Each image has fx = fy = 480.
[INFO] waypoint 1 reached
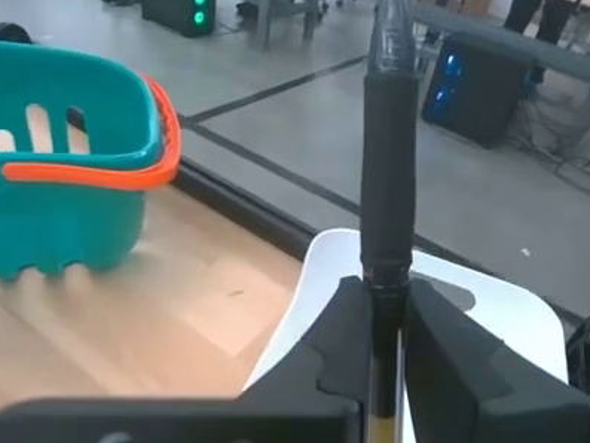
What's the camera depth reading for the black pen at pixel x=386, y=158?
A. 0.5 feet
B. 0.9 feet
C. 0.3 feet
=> C
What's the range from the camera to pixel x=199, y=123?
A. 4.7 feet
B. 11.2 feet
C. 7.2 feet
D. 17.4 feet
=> C
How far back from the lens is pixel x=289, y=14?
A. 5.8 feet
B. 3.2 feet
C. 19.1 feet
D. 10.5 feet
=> D
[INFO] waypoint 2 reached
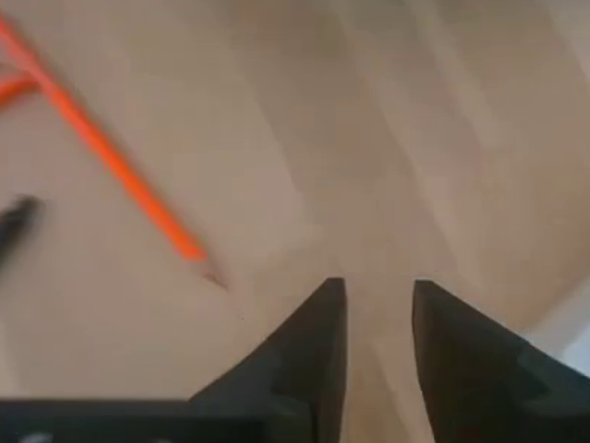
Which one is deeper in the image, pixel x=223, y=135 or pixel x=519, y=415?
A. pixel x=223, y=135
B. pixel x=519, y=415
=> A
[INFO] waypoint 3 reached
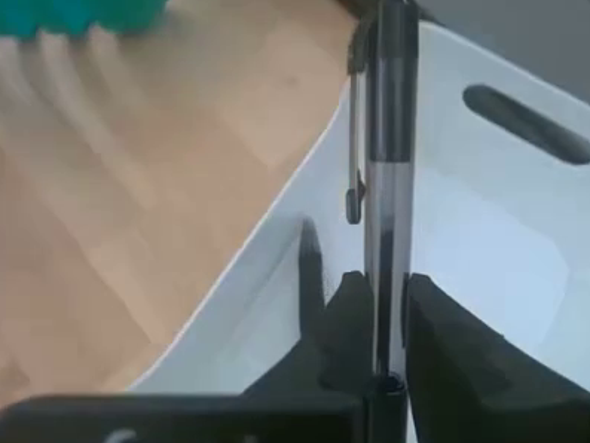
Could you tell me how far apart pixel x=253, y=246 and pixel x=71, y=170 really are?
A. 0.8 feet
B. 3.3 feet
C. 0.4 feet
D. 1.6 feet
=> C
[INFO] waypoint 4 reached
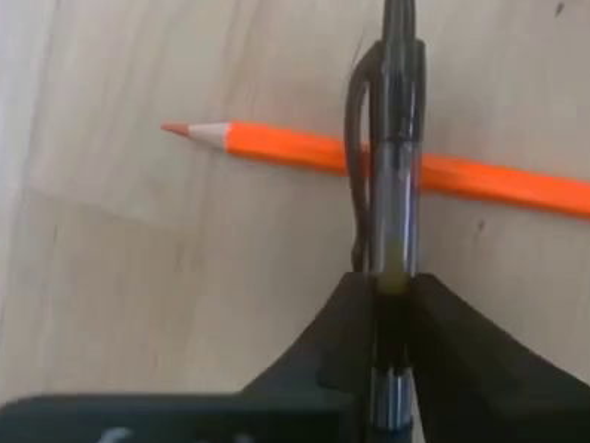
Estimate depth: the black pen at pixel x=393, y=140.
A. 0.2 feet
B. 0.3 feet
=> B
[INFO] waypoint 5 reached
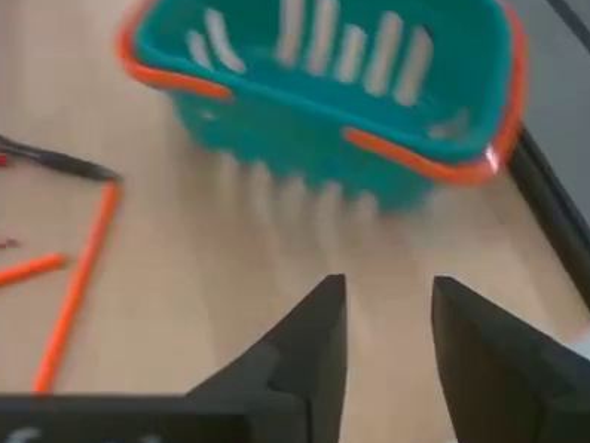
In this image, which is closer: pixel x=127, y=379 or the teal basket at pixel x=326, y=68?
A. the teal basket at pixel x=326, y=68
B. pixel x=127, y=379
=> B
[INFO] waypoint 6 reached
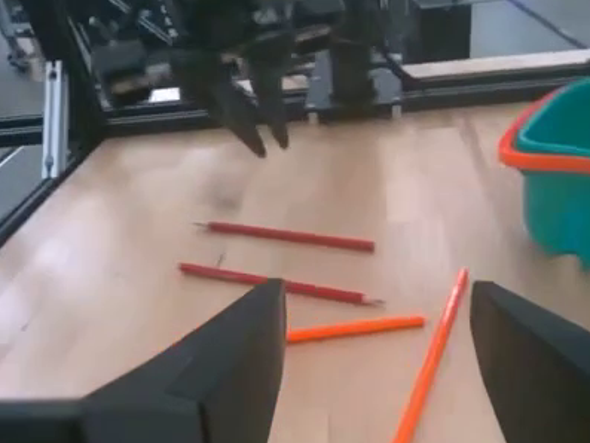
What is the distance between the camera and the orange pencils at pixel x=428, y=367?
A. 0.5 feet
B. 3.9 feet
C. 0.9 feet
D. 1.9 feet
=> C
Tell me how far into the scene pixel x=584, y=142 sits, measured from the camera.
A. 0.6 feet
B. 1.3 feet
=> B
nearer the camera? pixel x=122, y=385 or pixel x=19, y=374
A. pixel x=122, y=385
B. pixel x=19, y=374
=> A
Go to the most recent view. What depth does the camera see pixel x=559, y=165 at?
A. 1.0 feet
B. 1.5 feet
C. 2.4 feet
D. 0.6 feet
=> A
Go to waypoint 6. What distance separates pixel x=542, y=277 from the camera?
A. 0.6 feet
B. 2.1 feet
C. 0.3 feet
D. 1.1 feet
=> D
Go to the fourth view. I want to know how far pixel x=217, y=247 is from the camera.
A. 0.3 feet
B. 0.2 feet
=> A
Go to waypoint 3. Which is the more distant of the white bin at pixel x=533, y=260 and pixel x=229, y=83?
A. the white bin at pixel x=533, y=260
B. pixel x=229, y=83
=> B
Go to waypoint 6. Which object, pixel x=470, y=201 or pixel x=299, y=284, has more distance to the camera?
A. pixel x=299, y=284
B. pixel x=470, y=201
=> B
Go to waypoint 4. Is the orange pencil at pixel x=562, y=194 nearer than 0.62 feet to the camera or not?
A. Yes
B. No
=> A
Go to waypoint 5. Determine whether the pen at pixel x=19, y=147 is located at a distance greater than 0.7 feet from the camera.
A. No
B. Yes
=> B
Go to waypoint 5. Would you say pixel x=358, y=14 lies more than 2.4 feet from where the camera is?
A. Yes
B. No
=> B
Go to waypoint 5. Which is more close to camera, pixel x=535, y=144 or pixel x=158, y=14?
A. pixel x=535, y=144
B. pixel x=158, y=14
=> B
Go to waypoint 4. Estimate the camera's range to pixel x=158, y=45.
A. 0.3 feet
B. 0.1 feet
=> A
